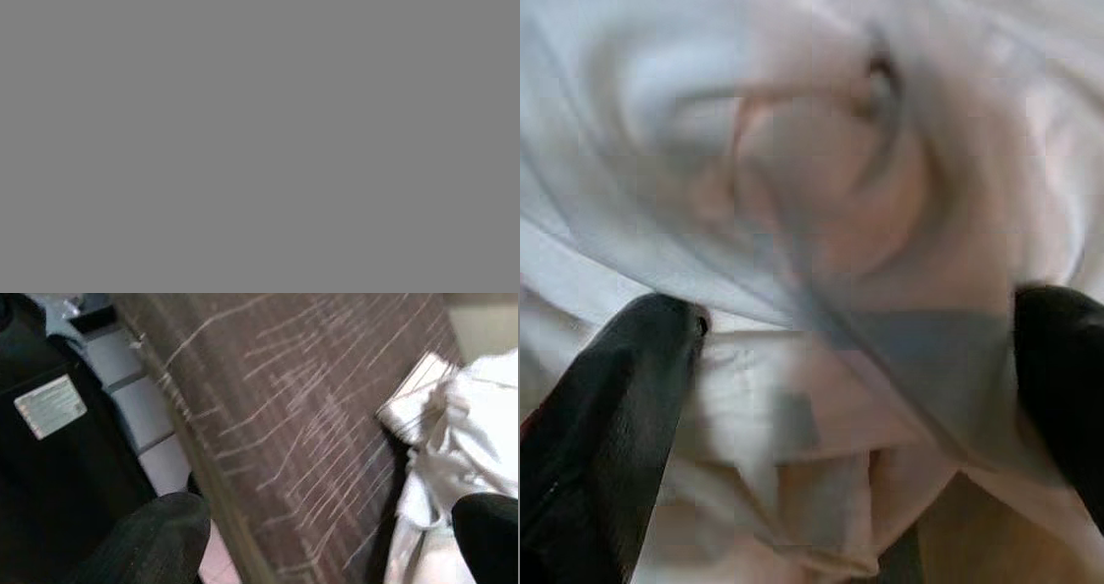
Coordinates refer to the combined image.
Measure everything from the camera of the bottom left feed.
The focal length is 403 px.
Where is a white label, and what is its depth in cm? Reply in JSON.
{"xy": [50, 404], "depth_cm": 43.6}
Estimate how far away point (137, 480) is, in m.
0.541
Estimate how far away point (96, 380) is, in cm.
48.1
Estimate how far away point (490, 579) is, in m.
0.087
